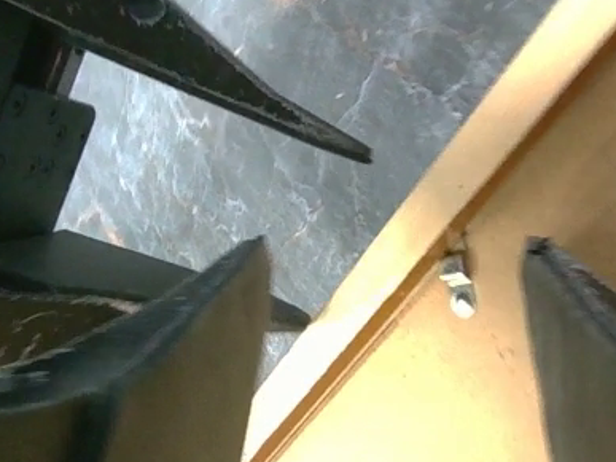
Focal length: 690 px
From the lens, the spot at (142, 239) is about 35.2 centimetres away.
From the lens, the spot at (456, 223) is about 16.6 centimetres away.
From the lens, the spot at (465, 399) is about 17.4 centimetres away.
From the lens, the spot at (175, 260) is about 32.4 centimetres away.
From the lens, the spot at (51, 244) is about 18.7 centimetres away.
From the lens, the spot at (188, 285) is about 11.6 centimetres away.
